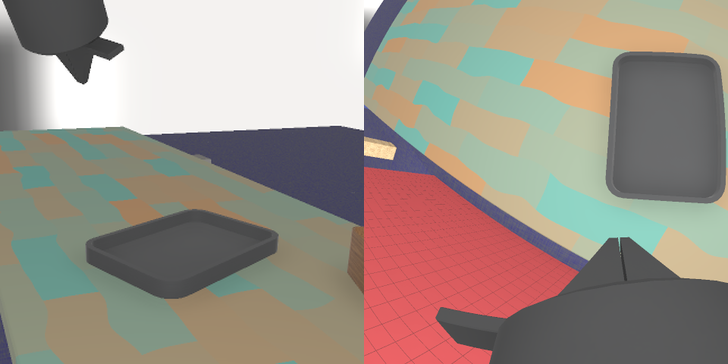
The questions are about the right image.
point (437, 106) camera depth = 48.1 cm
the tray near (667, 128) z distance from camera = 28.8 cm
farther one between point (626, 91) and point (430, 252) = point (430, 252)
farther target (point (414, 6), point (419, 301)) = point (414, 6)
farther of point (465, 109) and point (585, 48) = point (465, 109)
